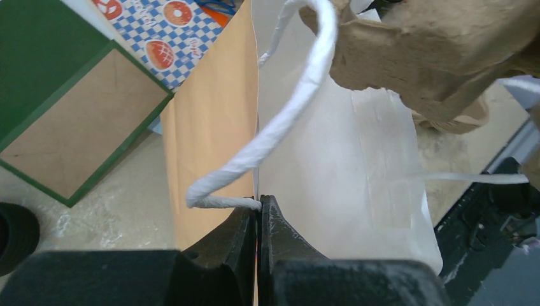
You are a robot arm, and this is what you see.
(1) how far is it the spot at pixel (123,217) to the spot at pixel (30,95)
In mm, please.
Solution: about 203 millimeters
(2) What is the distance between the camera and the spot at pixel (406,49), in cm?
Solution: about 9.1 centimeters
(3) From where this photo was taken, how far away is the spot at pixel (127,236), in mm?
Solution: about 371 millimeters
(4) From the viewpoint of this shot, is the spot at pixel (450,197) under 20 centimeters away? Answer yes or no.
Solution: no
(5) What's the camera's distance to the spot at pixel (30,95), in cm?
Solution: about 36.0 centimeters
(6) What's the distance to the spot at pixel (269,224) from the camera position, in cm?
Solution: about 10.0 centimeters
